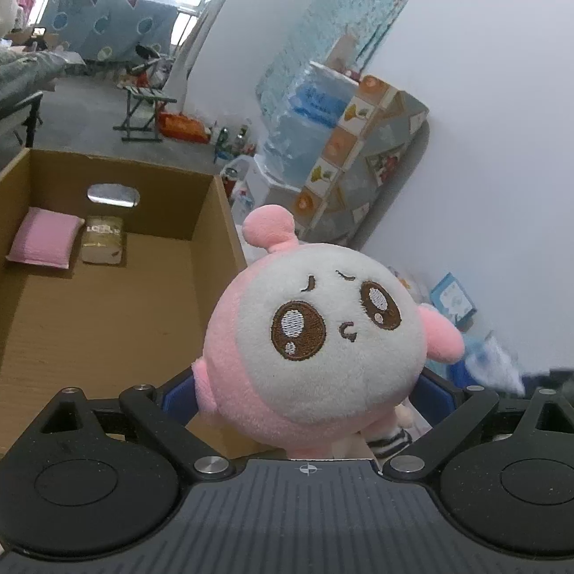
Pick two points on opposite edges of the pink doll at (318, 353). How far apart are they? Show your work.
Actual size ≈ 7.1 cm
Opposite edges: (221, 297), (401, 401)
Size in pixels = √((401 - 221)² + (401 - 297)²) = 208 px
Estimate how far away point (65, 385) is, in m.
0.229
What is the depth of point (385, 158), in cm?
76.5
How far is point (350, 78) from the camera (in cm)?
87.5
